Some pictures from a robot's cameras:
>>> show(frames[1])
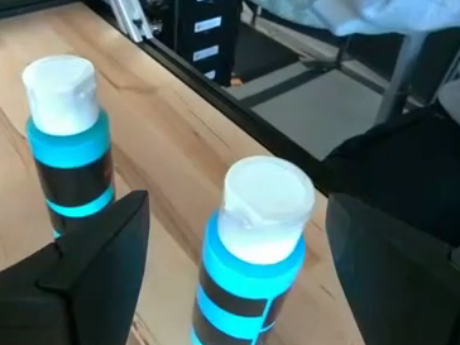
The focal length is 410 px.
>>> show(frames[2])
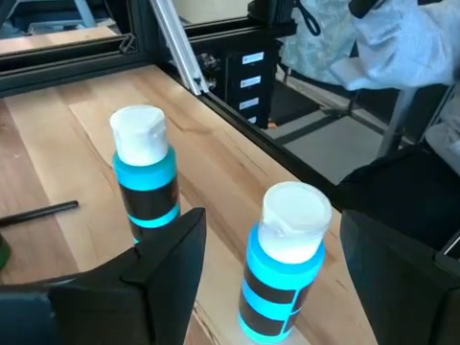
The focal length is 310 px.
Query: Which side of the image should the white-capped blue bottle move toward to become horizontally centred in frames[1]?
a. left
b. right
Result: b
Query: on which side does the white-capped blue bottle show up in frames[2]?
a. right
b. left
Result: b
